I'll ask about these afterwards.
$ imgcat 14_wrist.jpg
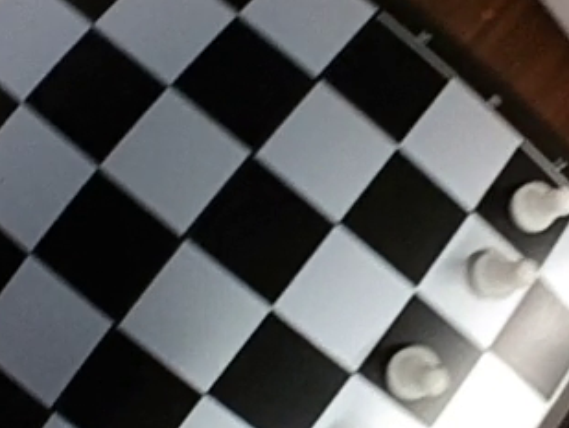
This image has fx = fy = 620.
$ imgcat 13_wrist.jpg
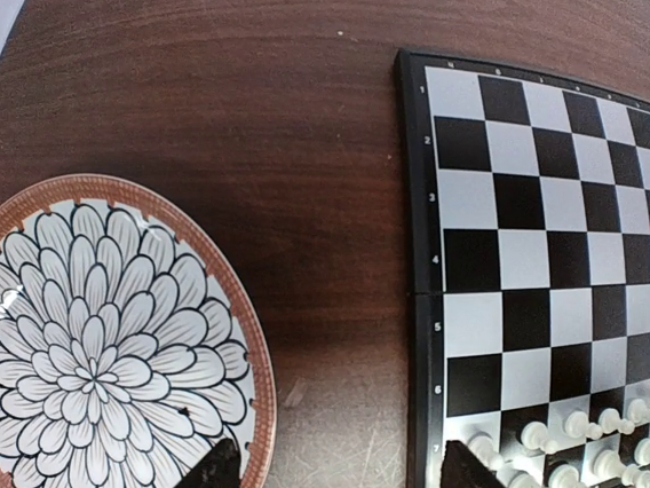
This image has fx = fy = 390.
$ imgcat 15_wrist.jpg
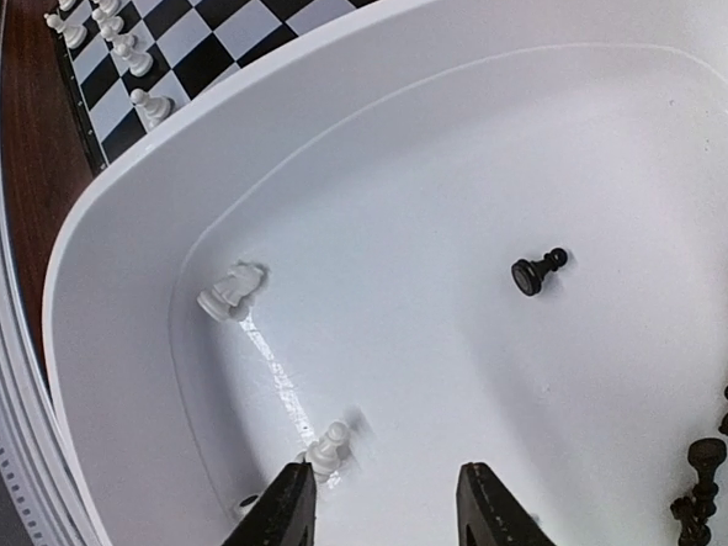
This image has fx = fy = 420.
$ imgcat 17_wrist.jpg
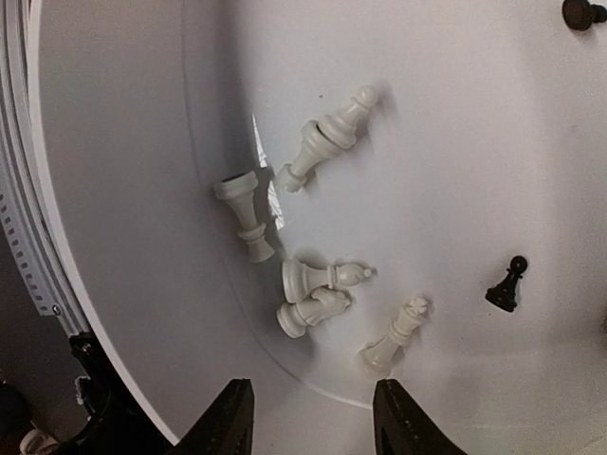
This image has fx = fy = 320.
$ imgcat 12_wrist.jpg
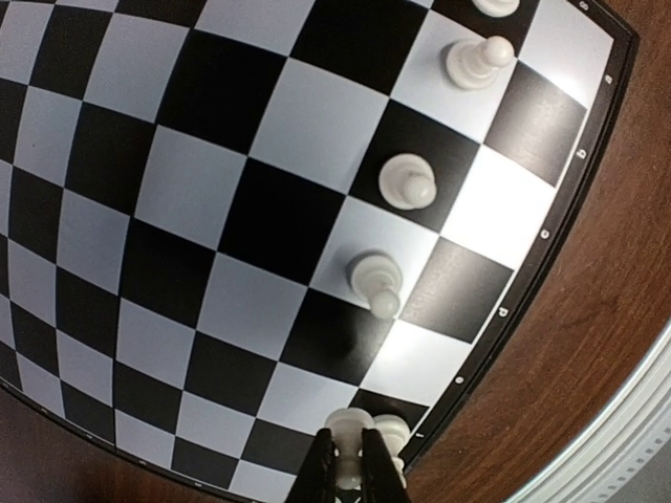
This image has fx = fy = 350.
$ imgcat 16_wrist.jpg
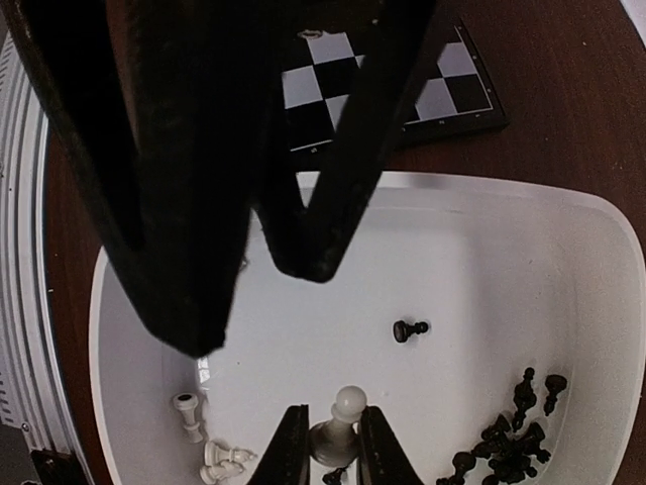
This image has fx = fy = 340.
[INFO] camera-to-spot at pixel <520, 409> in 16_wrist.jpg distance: 22.2 cm
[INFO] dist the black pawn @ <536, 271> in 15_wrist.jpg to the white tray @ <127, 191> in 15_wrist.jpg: 15.9 cm
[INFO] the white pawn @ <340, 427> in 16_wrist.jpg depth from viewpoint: 8.2 cm
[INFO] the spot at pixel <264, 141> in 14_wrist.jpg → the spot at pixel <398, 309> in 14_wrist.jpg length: 6.4 cm
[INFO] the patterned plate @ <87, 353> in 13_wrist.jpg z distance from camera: 17.7 cm
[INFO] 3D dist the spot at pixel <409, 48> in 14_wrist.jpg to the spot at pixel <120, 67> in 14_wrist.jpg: 9.1 cm
